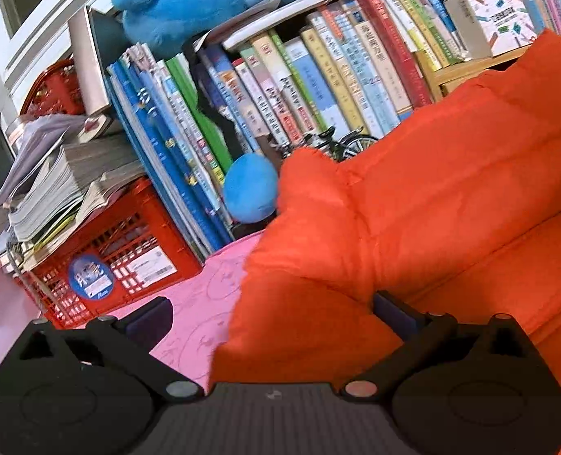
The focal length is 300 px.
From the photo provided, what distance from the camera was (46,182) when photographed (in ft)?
0.938

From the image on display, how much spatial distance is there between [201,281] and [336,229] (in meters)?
0.235

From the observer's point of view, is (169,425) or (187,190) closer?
(169,425)

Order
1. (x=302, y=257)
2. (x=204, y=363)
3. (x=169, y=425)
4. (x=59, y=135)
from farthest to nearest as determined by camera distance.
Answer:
(x=59, y=135) > (x=204, y=363) > (x=302, y=257) > (x=169, y=425)

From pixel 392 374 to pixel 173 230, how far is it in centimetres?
33.0

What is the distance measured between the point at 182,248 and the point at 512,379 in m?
0.355

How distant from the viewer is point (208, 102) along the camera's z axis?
1.082ft

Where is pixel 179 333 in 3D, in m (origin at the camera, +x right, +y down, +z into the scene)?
(-0.093, 0.099, 0.261)

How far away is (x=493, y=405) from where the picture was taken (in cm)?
4.4

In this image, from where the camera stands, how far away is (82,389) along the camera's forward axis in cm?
5.0

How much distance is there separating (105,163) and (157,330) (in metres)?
0.288

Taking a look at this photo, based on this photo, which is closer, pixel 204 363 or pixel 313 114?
pixel 204 363

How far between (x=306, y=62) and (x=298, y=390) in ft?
1.235

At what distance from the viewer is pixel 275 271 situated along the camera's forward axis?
13.9 cm

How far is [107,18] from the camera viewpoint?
288mm

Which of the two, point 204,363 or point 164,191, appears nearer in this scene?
point 204,363

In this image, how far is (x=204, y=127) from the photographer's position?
0.339 meters

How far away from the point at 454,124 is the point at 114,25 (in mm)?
423

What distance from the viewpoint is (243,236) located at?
366 mm

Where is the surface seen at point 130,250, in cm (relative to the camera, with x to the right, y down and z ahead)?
(-19.7, 3.0, 36.6)

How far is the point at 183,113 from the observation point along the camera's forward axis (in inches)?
12.81

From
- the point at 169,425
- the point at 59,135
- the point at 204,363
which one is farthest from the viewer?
the point at 59,135

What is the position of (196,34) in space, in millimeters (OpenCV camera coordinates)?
(-101, -236, 309)
